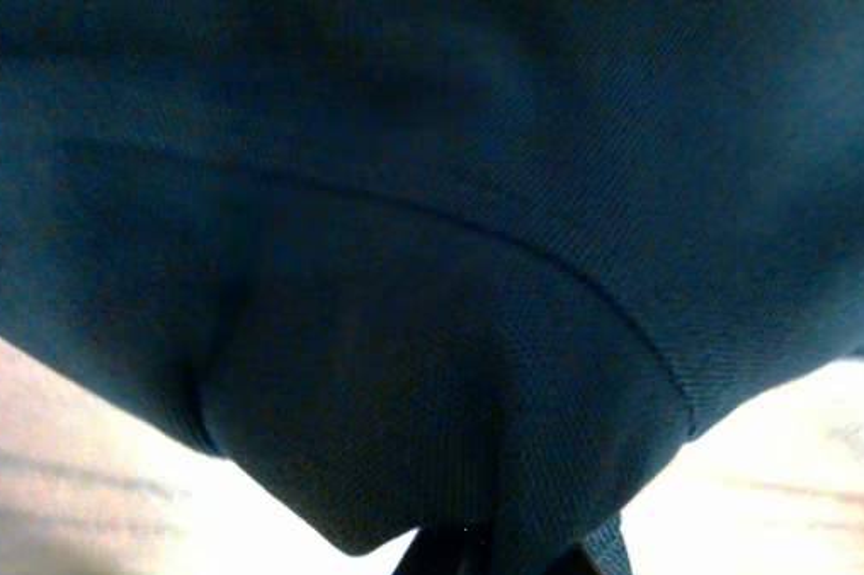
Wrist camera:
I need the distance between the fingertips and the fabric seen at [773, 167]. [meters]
0.11 meters.
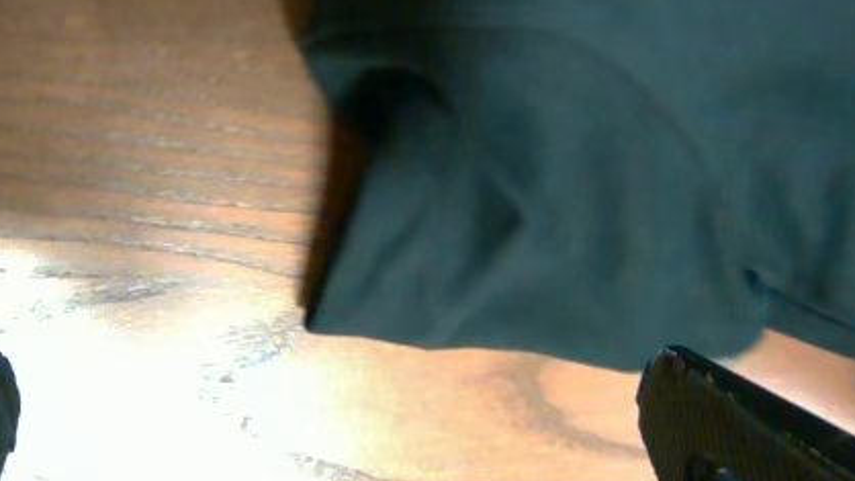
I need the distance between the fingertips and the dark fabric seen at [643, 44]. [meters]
0.18 meters.
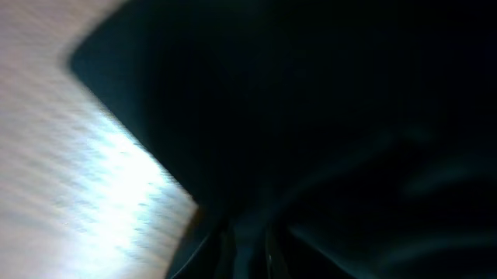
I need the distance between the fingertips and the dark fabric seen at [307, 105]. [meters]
0.05 meters.
